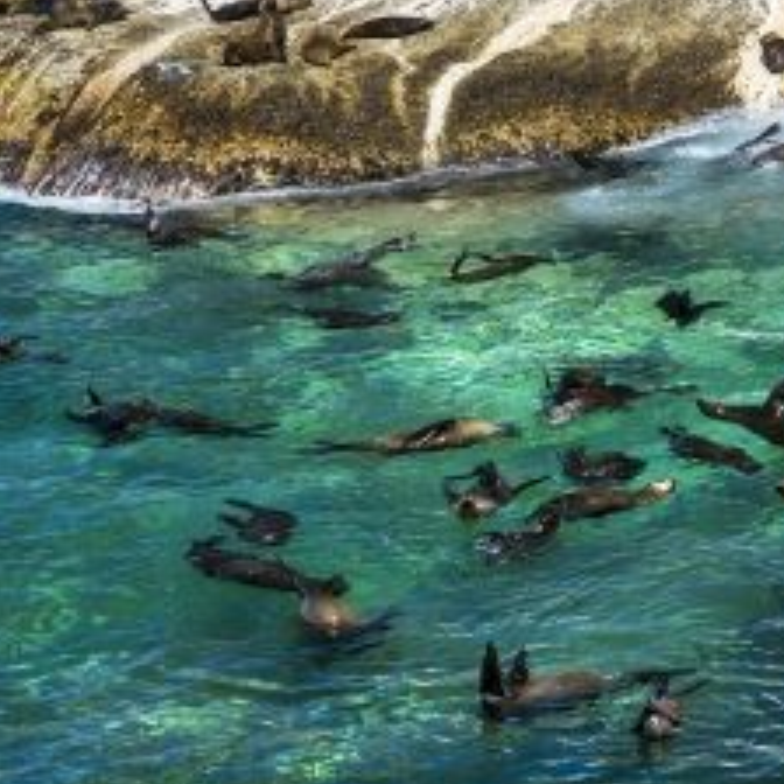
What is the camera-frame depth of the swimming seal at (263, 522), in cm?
909.4
